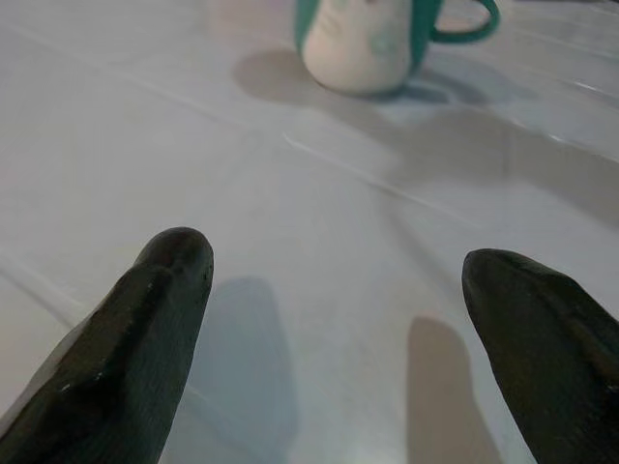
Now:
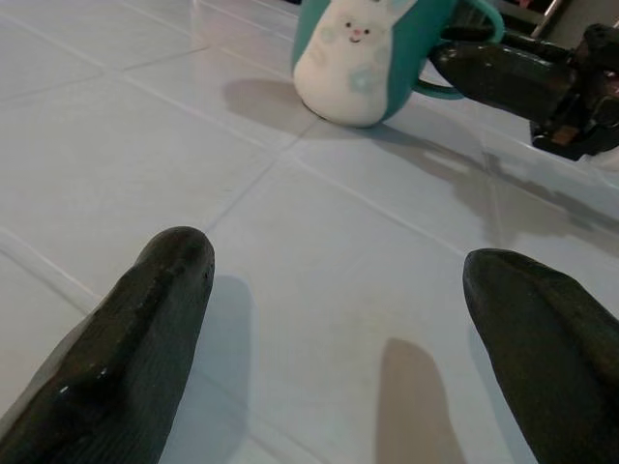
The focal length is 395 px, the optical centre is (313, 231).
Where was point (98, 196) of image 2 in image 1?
[83, 208]
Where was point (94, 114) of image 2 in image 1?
[88, 119]
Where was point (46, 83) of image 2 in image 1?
[47, 92]
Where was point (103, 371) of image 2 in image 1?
on the gripper
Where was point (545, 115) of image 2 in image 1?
moved
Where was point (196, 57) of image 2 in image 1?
[199, 38]
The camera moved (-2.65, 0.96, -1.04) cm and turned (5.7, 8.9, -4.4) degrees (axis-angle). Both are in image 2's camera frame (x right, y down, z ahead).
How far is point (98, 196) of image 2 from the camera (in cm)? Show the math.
Same point in image 1: (83, 208)
Lens distortion: small
Without the rotation = (83, 208) rotated by (-5.7, -8.9, 4.4) degrees = (-6, 225)
Disparity in x = -6 - 98 = -104 px
Pixels from centre = -6 - 313 = -319 px
Depth = (focal length * move right - pixels from centre * move ahead) / disparity = (395 * (-2.65) - (-319) * (-1.04)) / (-104) = (-1046.75 - 331.76) / (-104) = -1378.51 / (-104) = 13.3 cm
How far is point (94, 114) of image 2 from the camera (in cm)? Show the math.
Same point in image 1: (88, 119)
Lens distortion: small
Without the rotation = (88, 119) rotated by (-5.7, -8.9, 4.4) degrees = (15, 130)
Disparity in x = 15 - 94 = -79 px
Pixels from centre = 15 - 313 = -298 px
Depth = (focal length * move right - pixels from centre * move ahead) / disparity = (395 * (-2.65) - (-298) * (-1.04)) / (-79) = (-1046.75 - 309.92) / (-79) = -1356.67 / (-79) = 17.2 cm
